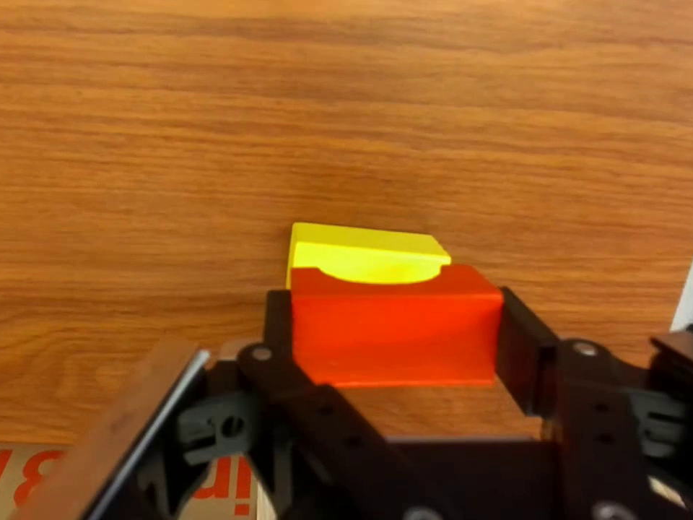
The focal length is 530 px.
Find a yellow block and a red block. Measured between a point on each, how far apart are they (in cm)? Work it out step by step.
Yellow block: pixel (363, 255), depth ≈ 19.6 cm
Red block: pixel (382, 334), depth ≈ 15.4 cm
Offset across the image ≈ 2.4 cm
Depth offset = 19.6 - 15.4 = 4.2 cm
Straight-line distance = sqrt(offset across the image^2 + depth offset^2) = sqrt(2.4^2 + 4.2^2) = 4.8 cm
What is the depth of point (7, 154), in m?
0.218
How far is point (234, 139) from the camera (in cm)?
21.9
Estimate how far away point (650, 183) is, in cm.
23.1
